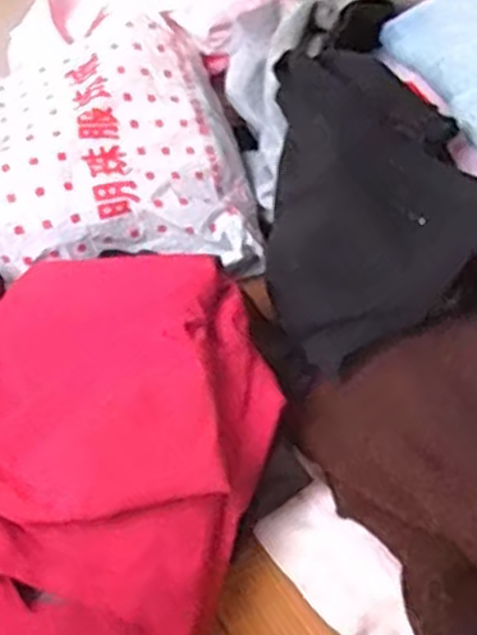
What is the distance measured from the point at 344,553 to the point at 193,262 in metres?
0.250

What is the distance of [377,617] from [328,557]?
0.175 feet

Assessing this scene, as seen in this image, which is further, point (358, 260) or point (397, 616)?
point (358, 260)

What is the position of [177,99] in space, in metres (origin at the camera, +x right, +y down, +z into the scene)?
(-0.060, -0.213, 0.869)

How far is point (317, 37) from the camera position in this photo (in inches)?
34.80

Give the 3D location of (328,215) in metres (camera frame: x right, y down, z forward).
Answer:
(0.072, -0.084, 0.739)

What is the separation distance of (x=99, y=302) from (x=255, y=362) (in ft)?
0.427

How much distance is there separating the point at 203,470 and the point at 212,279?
16.3 centimetres

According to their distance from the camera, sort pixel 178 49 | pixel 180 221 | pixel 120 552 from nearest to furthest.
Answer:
1. pixel 120 552
2. pixel 180 221
3. pixel 178 49

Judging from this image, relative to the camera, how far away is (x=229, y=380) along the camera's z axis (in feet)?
2.230

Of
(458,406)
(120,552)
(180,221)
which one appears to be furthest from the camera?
(180,221)

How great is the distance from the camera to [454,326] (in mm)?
716

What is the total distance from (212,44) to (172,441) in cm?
50.0

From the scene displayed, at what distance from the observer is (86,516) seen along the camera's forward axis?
58.9cm

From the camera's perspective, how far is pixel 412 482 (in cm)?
66.2

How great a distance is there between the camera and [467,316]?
715mm

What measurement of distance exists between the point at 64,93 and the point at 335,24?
0.887 ft

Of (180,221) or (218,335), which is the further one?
(180,221)

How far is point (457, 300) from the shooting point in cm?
71.8

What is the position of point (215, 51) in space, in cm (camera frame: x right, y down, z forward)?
(-2.5, -28.2, 94.9)

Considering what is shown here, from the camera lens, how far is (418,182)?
0.722 meters

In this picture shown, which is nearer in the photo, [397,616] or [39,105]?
[397,616]

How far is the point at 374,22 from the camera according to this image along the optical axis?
891mm
